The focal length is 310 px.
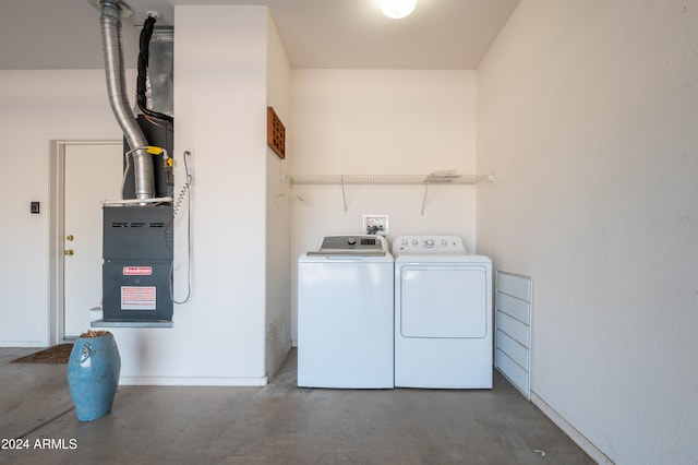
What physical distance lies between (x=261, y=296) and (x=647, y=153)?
2128mm

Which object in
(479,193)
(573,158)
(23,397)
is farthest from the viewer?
(479,193)

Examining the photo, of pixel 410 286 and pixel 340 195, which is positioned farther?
pixel 340 195

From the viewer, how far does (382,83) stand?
2963 mm

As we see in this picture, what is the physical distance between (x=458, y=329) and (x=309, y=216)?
164 cm

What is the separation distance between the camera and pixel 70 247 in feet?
10.1

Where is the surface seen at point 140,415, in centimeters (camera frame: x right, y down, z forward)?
(-122, 107, 181)

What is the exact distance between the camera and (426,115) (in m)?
2.98

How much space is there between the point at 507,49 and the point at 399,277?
1.87 meters

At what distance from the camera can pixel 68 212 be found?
3.09 metres

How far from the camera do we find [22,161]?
9.82ft

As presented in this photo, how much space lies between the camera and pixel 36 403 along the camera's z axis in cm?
195

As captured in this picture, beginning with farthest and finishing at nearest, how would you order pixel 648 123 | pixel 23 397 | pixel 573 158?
pixel 23 397 > pixel 573 158 > pixel 648 123

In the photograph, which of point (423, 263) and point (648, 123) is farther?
point (423, 263)

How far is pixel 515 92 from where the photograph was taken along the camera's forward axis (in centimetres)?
218

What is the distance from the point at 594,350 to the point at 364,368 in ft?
4.25

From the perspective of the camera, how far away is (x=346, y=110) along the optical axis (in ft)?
9.75

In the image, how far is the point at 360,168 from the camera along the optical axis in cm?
297

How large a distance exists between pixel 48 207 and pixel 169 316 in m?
2.00

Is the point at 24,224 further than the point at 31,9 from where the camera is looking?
Yes

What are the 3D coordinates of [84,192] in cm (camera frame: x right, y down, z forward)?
(-265, -40, 309)

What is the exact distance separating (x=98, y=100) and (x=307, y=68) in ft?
6.67

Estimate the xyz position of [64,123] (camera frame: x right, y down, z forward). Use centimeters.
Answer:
(-275, -105, 298)
